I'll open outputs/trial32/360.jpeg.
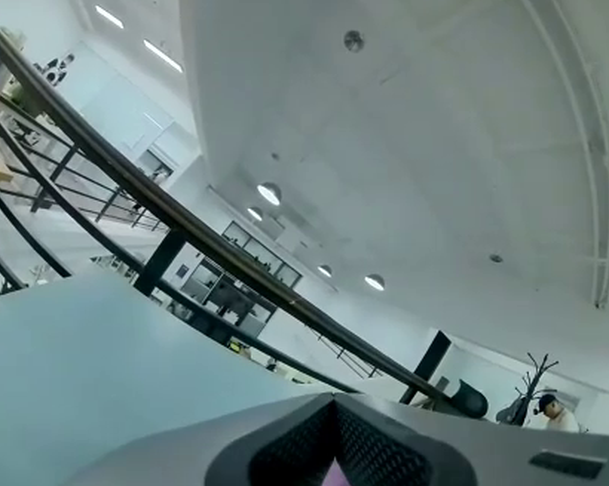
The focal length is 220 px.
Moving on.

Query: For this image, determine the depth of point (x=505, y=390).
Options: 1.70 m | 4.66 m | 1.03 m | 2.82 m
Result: 2.82 m
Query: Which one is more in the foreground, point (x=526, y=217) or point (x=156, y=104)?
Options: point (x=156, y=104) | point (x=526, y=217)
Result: point (x=526, y=217)
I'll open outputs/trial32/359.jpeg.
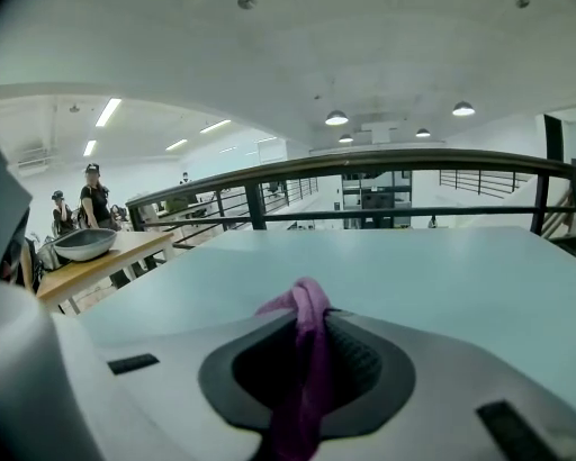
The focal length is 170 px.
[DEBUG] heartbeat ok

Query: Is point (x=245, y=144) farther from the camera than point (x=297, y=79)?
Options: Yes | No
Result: Yes
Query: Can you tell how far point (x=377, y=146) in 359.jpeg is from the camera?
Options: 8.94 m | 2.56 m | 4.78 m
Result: 4.78 m
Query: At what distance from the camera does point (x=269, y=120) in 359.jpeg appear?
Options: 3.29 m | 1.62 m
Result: 3.29 m
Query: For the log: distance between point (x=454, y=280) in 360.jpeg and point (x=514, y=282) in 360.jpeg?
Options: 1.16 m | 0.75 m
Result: 1.16 m
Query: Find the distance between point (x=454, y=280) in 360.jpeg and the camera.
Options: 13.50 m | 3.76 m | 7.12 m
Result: 3.76 m
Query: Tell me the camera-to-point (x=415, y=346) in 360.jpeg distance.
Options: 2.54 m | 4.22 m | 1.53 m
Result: 4.22 m
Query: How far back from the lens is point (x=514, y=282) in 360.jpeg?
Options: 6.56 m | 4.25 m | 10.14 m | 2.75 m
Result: 2.75 m
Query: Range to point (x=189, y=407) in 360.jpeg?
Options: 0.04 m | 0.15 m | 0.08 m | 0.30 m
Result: 0.30 m
